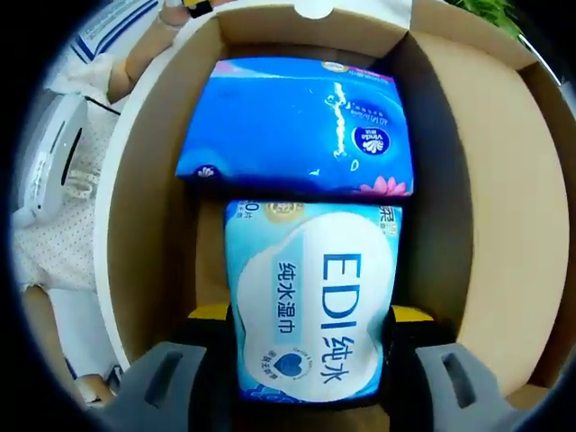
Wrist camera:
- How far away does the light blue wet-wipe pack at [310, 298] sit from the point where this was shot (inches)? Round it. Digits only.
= 3
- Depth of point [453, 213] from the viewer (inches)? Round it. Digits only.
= 3
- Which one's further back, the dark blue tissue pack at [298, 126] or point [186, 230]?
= point [186, 230]
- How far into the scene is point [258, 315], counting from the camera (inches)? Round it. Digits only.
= 3
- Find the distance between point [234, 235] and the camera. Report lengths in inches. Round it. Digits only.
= 3
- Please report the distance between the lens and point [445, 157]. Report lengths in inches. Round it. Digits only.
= 3
